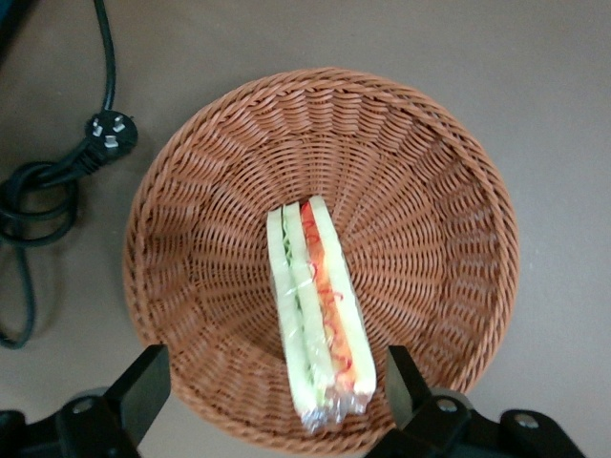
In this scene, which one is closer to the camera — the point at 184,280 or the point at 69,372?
the point at 184,280

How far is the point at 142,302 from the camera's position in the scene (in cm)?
27.2

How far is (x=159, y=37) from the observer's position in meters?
0.301

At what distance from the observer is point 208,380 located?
298 mm

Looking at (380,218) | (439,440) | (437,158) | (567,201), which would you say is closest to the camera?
(439,440)

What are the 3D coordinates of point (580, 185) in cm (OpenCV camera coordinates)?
(24.1, -4.3, 32.6)

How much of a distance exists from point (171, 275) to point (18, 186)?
13.9 cm

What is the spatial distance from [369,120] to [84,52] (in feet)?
0.779

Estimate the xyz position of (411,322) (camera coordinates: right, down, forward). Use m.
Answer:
(0.090, 0.077, 0.321)

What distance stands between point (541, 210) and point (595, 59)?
0.132m

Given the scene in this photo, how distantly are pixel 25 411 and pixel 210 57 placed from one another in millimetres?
358

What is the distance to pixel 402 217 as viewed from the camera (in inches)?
12.00

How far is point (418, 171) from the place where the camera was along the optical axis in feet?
0.996

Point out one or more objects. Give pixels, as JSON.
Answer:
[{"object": "black cable", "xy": [38, 186]}]

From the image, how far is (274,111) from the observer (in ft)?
0.898

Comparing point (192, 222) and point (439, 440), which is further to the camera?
point (192, 222)

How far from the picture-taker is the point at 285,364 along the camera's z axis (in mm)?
324

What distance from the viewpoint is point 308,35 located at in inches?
11.97
